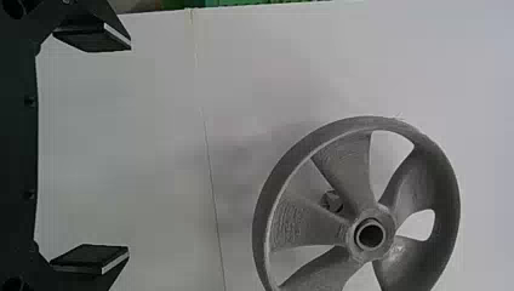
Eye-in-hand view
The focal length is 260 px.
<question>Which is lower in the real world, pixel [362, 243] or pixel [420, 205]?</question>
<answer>Pixel [420, 205]</answer>
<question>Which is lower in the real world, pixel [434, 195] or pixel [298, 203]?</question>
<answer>Pixel [434, 195]</answer>
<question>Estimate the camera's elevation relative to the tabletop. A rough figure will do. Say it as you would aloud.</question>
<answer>Forty centimetres</answer>
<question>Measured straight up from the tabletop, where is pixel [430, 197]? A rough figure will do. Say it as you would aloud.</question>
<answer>Seven centimetres</answer>
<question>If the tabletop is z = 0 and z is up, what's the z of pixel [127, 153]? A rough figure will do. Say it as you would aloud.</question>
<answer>Zero centimetres</answer>
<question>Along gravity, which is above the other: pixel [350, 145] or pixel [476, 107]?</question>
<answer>Pixel [350, 145]</answer>
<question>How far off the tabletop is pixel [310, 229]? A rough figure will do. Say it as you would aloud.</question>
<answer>Eleven centimetres</answer>
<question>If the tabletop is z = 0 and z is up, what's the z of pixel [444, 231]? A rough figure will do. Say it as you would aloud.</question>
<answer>Eight centimetres</answer>
